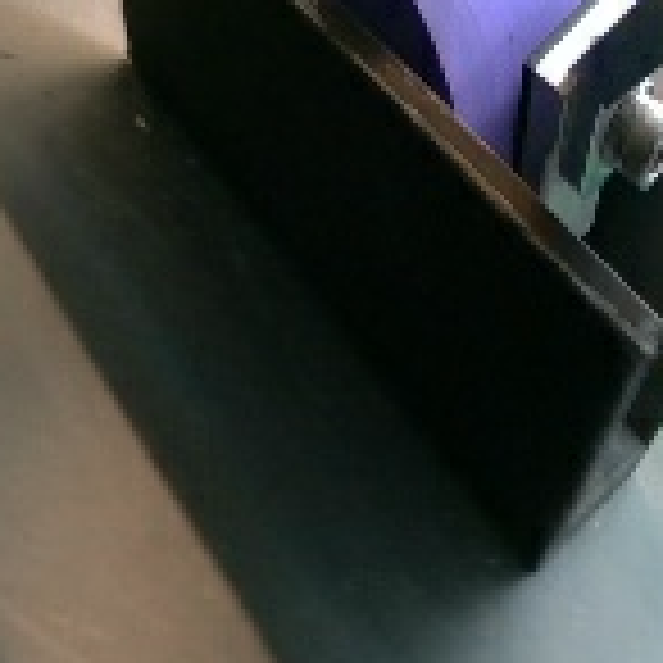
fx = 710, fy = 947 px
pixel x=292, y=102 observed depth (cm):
11.1
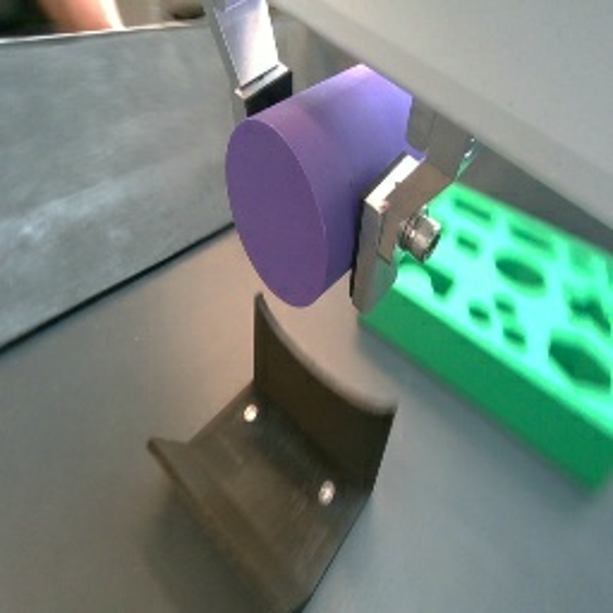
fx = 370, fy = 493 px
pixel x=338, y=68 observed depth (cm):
65.8
